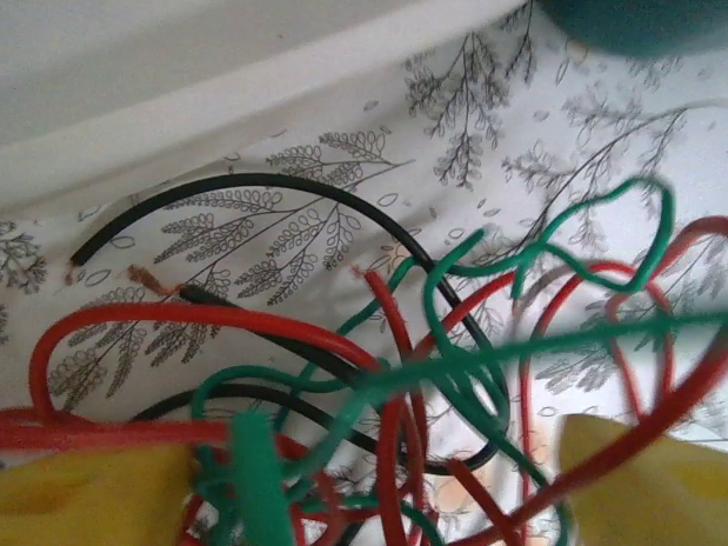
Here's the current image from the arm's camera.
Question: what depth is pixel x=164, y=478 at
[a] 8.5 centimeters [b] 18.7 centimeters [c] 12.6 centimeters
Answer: [a] 8.5 centimeters

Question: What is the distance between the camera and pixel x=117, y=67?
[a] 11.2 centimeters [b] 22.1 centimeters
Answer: [a] 11.2 centimeters

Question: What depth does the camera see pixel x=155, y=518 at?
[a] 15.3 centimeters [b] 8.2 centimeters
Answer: [b] 8.2 centimeters

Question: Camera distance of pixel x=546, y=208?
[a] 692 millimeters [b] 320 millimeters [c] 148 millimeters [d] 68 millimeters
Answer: [c] 148 millimeters

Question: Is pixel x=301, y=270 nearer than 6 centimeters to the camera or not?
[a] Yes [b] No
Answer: [b] No

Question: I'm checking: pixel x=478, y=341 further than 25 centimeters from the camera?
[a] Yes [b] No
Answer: [b] No

